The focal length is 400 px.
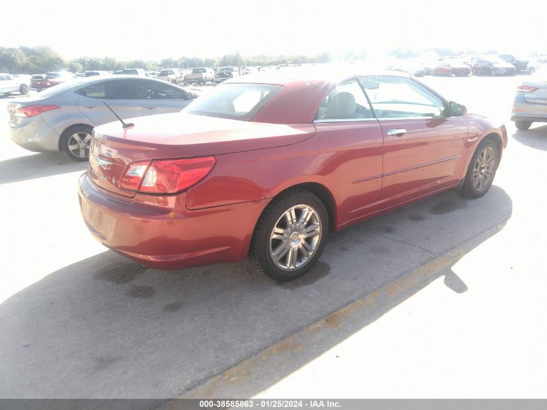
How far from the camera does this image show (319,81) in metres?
3.27

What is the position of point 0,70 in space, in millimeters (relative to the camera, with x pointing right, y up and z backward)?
(-40296, 19886, -58494)

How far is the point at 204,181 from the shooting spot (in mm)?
2451

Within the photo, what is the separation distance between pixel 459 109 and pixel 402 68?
98.7 ft

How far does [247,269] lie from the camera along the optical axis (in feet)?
11.0

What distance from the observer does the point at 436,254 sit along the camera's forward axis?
3.50 metres

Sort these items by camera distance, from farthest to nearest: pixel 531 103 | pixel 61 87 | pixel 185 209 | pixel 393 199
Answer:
pixel 531 103 > pixel 61 87 > pixel 393 199 > pixel 185 209

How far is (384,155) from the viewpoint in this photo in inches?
136

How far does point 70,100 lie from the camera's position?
6837mm

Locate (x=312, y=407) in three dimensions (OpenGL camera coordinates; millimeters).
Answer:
(199, -1030, -2016)

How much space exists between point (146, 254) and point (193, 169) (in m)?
0.63

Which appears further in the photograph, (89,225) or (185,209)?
(89,225)

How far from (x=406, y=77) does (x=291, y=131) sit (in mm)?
1803

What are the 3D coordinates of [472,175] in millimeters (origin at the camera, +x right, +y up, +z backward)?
(2310, 346, -4604)

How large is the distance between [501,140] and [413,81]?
1.66 m

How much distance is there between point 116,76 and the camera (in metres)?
7.45

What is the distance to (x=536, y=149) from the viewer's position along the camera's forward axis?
7.28m

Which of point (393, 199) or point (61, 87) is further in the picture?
point (61, 87)

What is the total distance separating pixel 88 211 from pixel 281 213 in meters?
1.40

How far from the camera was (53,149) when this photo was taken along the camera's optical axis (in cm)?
677

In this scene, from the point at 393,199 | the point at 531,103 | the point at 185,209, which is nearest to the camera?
the point at 185,209

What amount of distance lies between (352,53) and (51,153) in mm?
43948
